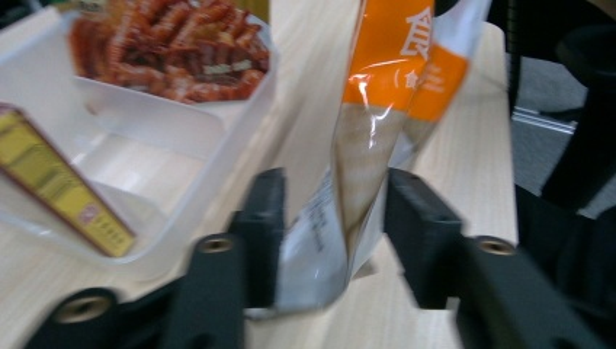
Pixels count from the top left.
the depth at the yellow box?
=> 0.138 m
